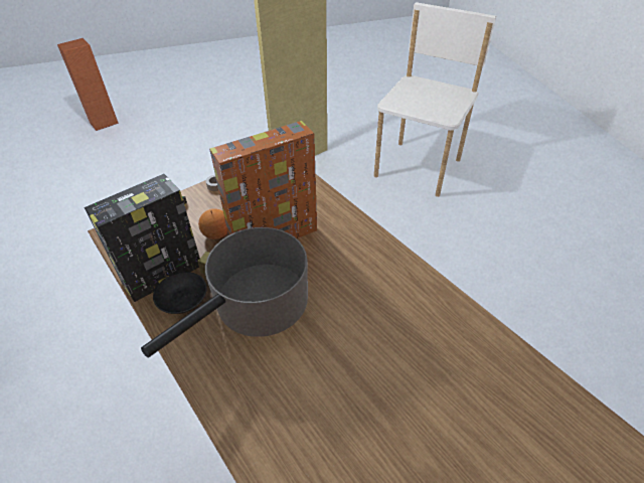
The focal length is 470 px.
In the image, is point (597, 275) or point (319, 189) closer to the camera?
point (319, 189)

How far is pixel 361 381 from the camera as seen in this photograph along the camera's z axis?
865 millimetres

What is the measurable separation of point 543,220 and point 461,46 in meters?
1.014

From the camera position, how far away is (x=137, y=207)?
878 mm

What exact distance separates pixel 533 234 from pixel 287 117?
57.50 inches

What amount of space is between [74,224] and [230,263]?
189.0 cm

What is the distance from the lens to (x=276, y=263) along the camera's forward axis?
1.060 metres

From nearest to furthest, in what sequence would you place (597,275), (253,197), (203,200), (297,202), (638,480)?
1. (638,480)
2. (253,197)
3. (297,202)
4. (203,200)
5. (597,275)

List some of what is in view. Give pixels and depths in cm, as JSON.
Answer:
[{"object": "bowl", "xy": [179, 293], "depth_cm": 101.2}, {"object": "box", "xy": [146, 234], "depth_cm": 92.2}, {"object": "pot", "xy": [250, 278], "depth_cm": 103.9}]

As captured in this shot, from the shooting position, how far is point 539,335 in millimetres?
1998

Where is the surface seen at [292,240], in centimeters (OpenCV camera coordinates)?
(-6.2, -0.1, 97.9)

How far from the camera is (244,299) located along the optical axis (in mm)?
998

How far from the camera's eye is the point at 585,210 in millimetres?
2548

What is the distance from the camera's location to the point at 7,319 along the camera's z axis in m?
2.095

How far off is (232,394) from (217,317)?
7.05 inches

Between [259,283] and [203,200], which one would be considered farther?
[203,200]

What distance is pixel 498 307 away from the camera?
2104 millimetres

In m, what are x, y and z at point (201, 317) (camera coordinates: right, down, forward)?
(-0.213, 0.135, 0.831)
